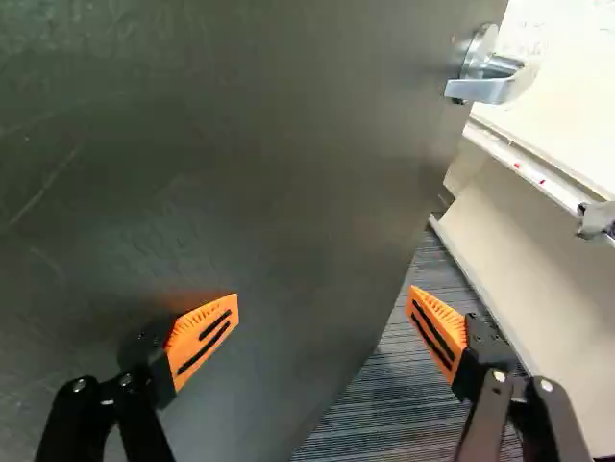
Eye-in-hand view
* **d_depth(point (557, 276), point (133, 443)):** 74 cm
